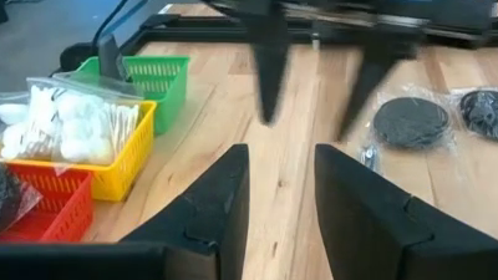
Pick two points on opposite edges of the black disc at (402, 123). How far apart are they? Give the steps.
Actual size ≈ 8.0 cm
Endpoints: (374, 123), (447, 123)
Size in pixels = 447 - 374 = 73 px
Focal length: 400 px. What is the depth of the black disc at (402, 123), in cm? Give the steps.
Depth = focal length · actual size / size in pixels = 400 · 8.0 / 73 = 43.8 cm
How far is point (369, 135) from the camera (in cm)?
46.3
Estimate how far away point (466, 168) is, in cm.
40.3
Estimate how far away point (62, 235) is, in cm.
33.3
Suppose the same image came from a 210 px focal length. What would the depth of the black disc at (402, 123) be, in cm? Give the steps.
Depth = focal length · actual size / size in pixels = 210 · 8.0 / 73 = 23.0 cm
